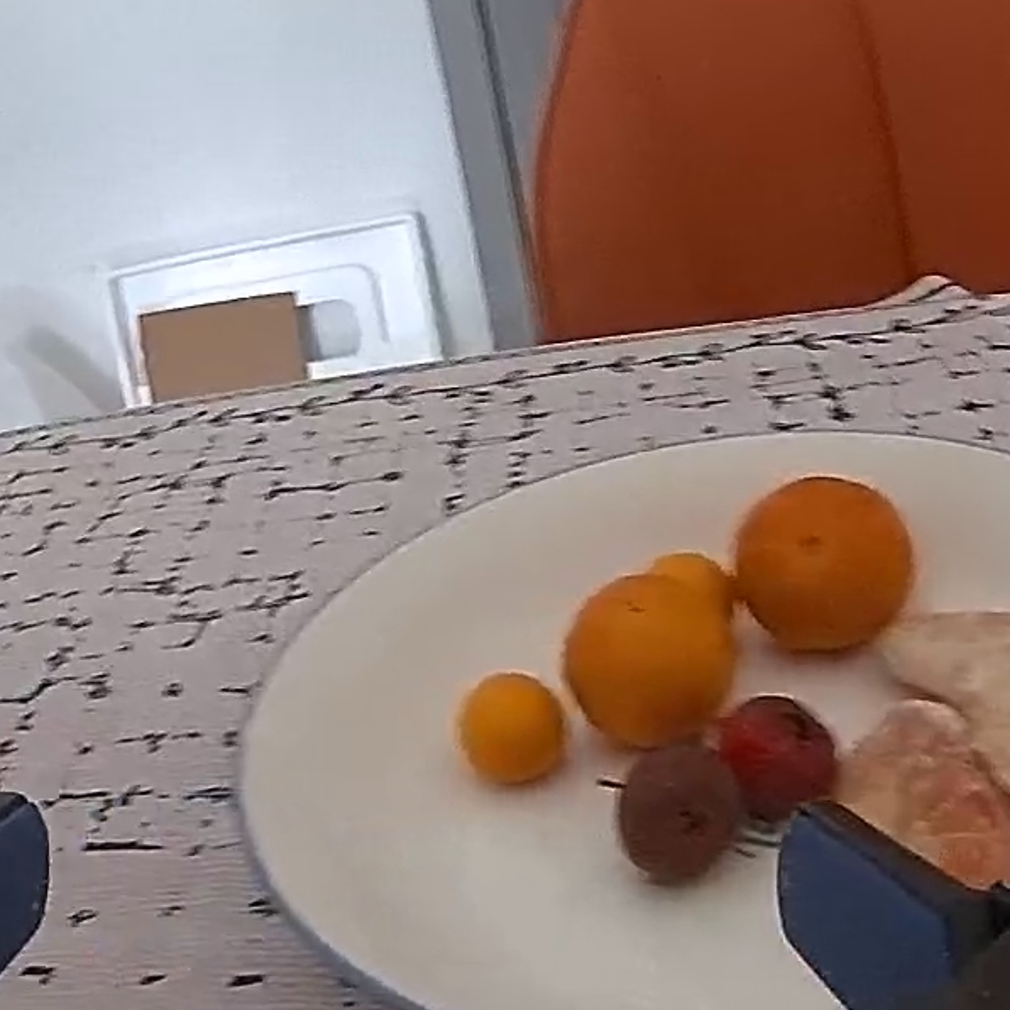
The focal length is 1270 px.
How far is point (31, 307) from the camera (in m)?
1.868
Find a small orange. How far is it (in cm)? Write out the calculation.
Position in the image: (826, 555)
Edge pixels: (823, 477), (823, 650)
Apparent size = 650 - 477 = 173 px
Physical size ≈ 4.0 cm
Distance from the camera = focal length × physical size / apparent size = 1270 × 4.0 / 173 = 29.4 cm
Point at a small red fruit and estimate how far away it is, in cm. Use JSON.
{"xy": [779, 753], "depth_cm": 23.7}
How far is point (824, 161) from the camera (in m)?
0.734
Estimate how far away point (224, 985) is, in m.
0.239
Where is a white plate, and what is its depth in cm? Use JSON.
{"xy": [498, 914], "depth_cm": 23.7}
